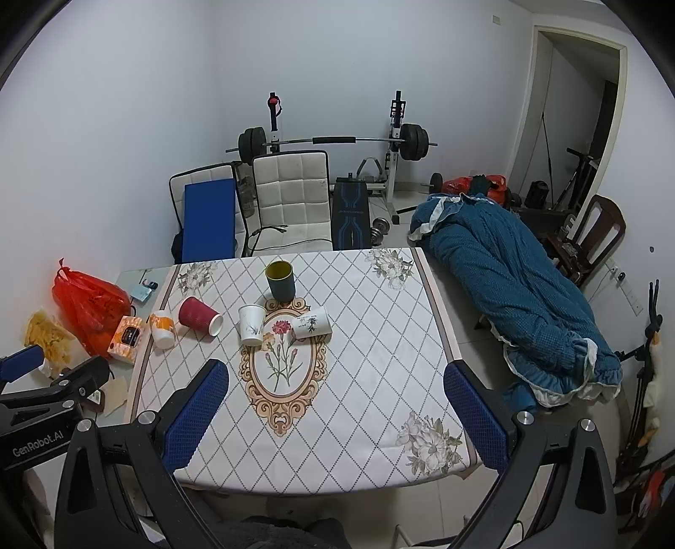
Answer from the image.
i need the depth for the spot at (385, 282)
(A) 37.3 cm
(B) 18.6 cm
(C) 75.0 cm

(C) 75.0 cm

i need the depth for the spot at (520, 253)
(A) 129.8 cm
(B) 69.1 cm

(A) 129.8 cm

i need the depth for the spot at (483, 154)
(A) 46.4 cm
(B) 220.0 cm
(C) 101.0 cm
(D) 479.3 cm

(B) 220.0 cm

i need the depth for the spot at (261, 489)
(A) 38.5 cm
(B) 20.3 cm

(A) 38.5 cm

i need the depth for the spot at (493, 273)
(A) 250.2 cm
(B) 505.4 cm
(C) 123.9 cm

(C) 123.9 cm

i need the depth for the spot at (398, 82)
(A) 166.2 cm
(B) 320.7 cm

(A) 166.2 cm

